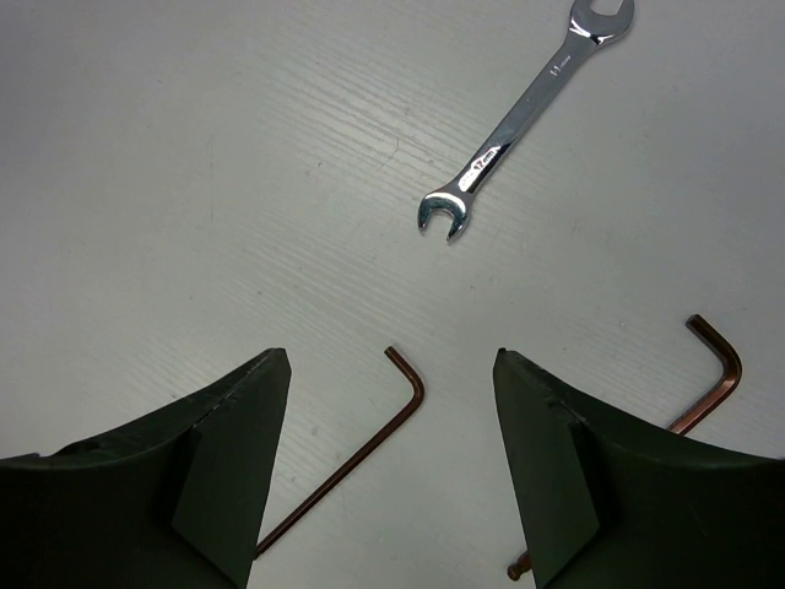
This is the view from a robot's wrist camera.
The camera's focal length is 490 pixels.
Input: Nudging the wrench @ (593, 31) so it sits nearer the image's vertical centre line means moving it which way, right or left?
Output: Left
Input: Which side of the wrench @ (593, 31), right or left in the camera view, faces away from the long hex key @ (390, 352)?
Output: Right
